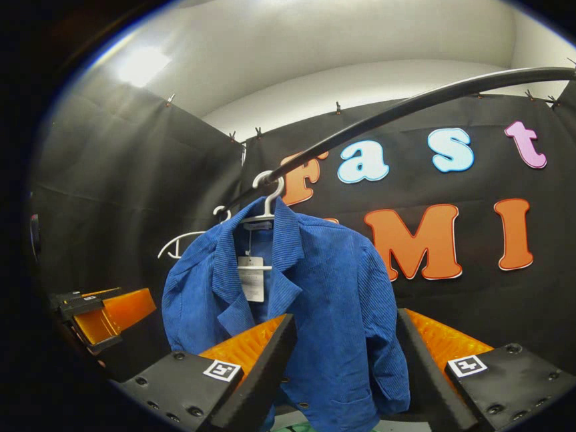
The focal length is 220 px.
What depth does the camera see the black rail @ (420, 104) at (inches)? A rough figure will do.
about 6 in

What depth does the camera see the blue corduroy jacket @ (320, 298) at (inches)? A rough figure will do.
about 13 in

What depth does the camera see point (486, 301) at (inches)? A rough figure will do.
about 19 in

